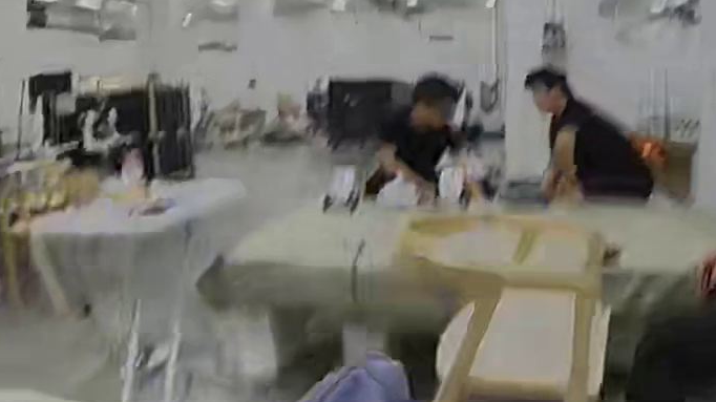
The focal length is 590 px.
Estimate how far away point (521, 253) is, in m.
1.202
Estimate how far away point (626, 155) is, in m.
2.761
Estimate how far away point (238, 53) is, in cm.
724.9
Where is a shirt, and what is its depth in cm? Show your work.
Location: (612, 167)
Edges: (566, 106), (626, 195)
Apparent size = sqrt((626 - 566)**2 + (195 - 106)**2) = 107 px
True size ~ 53.4 cm
Distance from the camera = focal length * true size / apparent size = 590 * 53.4 / 107 = 294.4 cm
